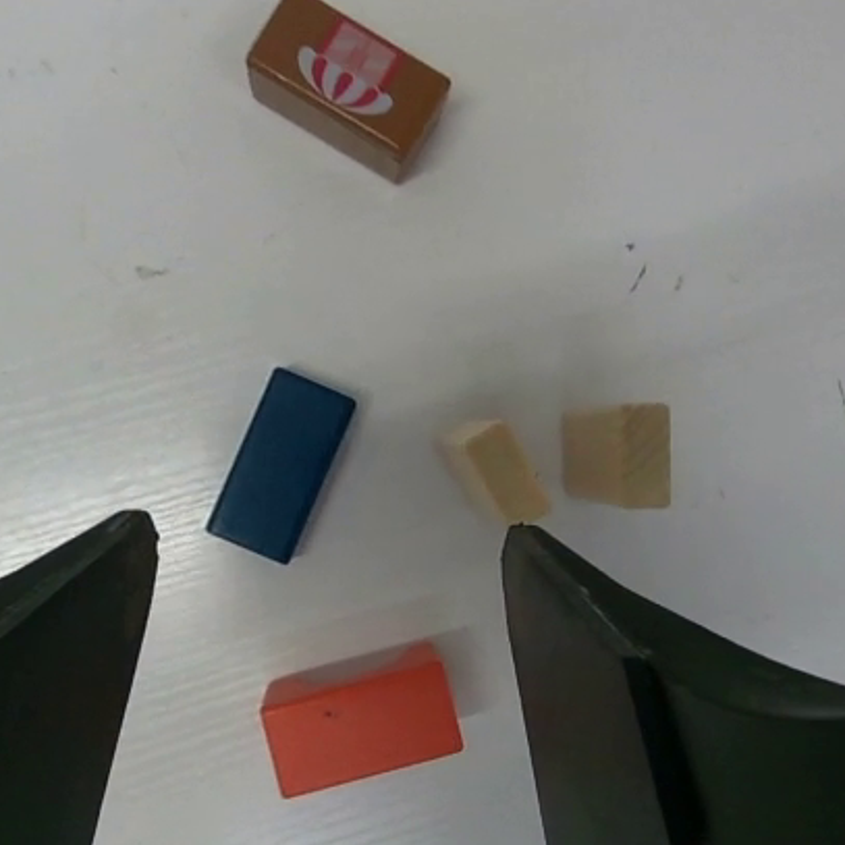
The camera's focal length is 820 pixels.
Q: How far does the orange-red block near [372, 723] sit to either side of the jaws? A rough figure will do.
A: Looks like 11 mm right.
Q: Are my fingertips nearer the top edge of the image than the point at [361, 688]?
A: Yep.
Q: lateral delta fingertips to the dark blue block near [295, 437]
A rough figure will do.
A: Close to 15 mm left.
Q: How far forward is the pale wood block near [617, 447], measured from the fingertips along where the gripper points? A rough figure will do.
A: I'd say 64 mm.
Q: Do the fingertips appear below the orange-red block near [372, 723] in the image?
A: Nope.
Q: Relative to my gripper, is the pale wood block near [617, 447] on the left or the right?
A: Right, as far as I can tell.
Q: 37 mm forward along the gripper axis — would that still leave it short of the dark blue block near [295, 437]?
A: Yep.
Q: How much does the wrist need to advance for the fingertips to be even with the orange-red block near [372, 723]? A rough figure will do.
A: 12 mm.
